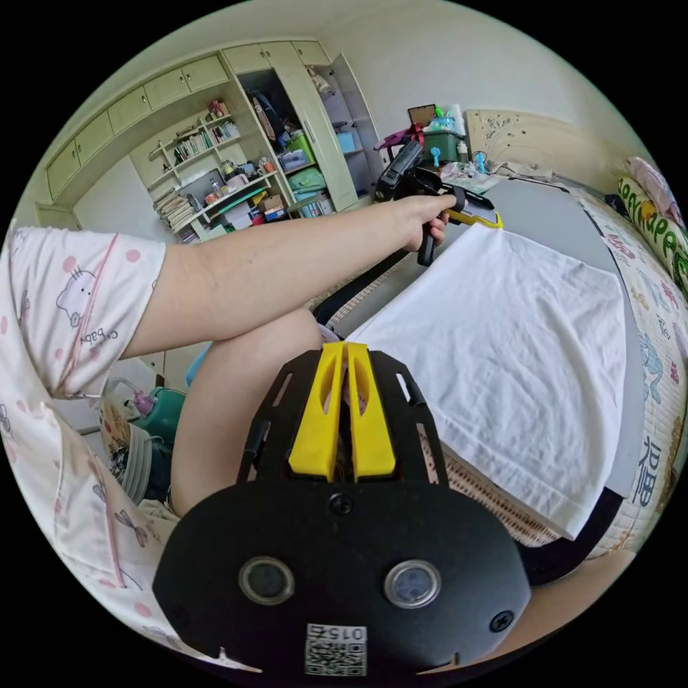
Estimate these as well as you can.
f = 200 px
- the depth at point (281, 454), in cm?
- 6.3 cm
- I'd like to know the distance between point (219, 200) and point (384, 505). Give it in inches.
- 124.7 in
